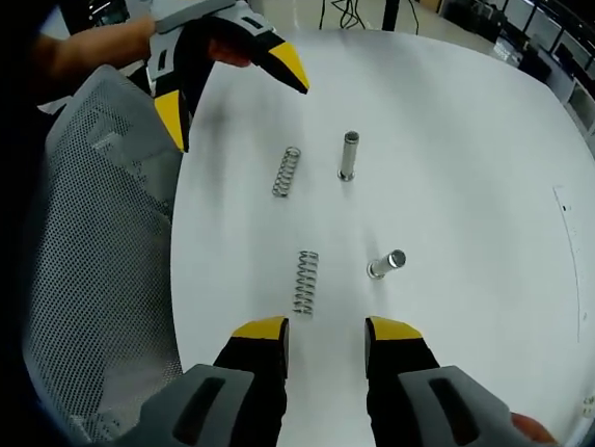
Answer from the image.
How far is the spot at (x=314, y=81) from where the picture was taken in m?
0.271
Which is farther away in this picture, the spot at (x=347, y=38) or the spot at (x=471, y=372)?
spot at (x=347, y=38)
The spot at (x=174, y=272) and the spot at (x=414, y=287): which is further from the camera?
spot at (x=174, y=272)
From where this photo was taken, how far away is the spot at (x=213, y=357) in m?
0.163
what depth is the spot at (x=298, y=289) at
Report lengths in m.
0.177
